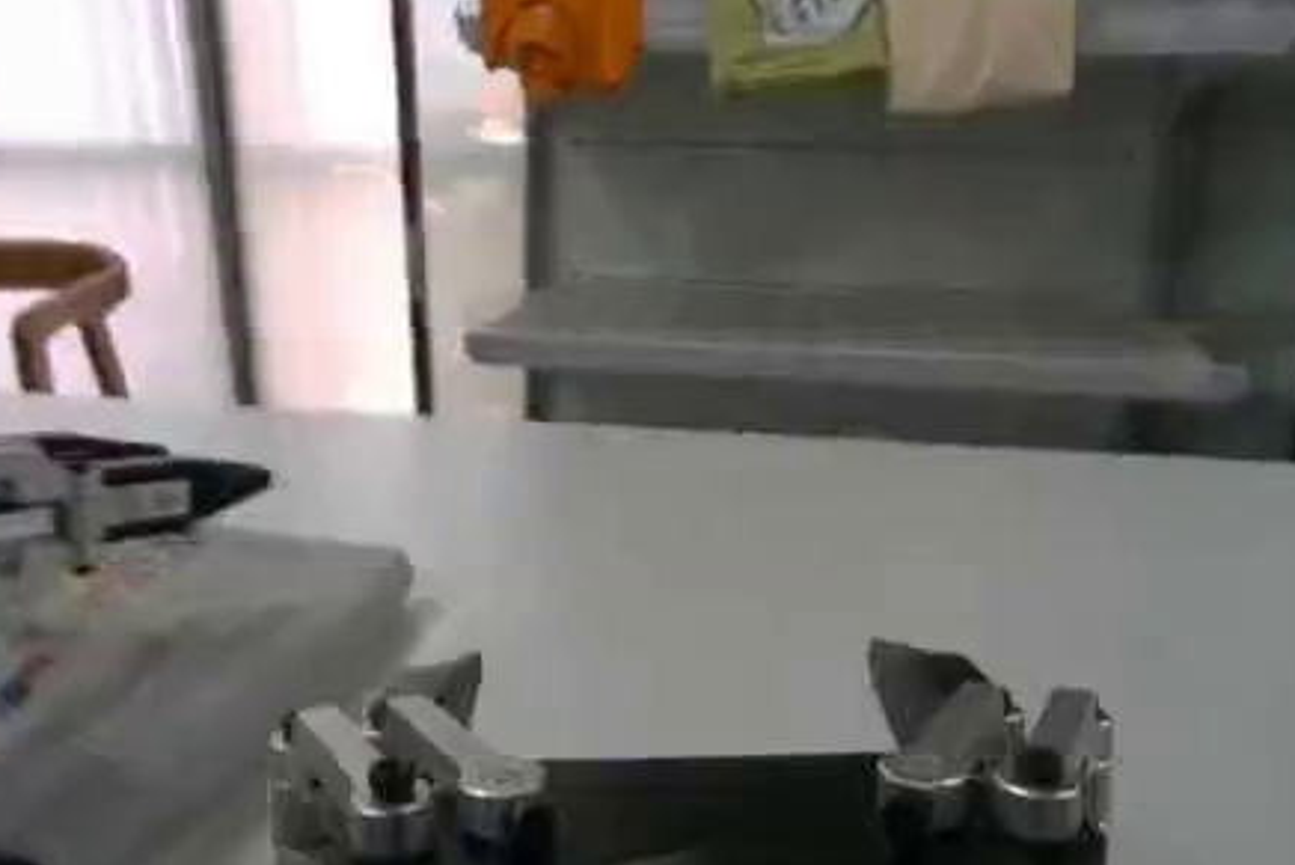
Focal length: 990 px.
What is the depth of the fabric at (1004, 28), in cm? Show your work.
Real span: about 19.1 cm
Edges: (888, 35), (1075, 25)
Apparent span = sqrt((1075 - 888)^2 + (35 - 25)^2) = 187 px
Depth = focal length * real span / apparent span = 990 * 19.1 / 187 = 101.1 cm
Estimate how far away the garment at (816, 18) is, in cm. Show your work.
Real span: about 18.3 cm
Edges: (706, 27), (878, 14)
Apparent span = sqrt((878 - 706)^2 + (27 - 14)^2) = 172 px
Depth = focal length * real span / apparent span = 990 * 18.3 / 172 = 105.3 cm
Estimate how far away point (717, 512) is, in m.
0.511
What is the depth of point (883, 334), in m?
1.218
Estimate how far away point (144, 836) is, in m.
0.269
